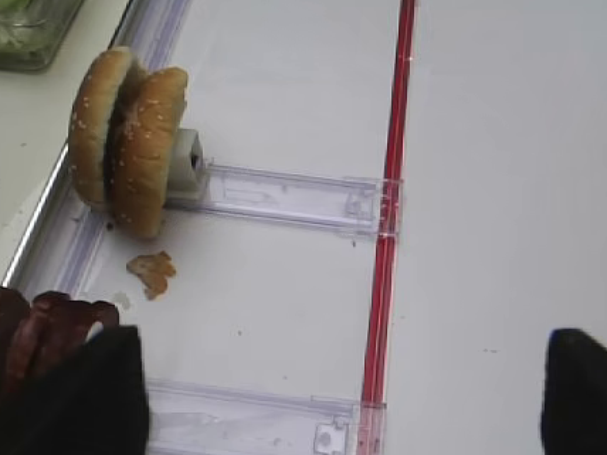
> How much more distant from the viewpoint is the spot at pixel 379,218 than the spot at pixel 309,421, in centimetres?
About 5.8cm.
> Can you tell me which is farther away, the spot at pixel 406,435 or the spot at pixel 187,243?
The spot at pixel 187,243.
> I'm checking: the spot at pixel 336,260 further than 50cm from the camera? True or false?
False.
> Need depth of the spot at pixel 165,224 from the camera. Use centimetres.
About 38.8cm.
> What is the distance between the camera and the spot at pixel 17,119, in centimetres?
About 42.5cm.
